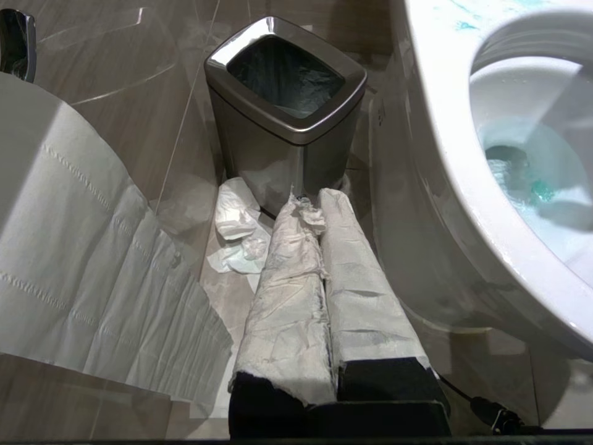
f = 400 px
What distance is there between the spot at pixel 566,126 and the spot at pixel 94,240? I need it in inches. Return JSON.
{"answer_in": 24.6}
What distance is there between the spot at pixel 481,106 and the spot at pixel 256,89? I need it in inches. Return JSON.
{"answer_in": 13.2}
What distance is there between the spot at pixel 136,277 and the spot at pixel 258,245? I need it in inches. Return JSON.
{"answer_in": 20.6}
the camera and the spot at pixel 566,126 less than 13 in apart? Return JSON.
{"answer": false}
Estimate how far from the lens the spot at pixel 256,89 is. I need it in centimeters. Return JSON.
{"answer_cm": 65.5}
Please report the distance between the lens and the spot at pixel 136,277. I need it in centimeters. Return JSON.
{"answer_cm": 23.2}
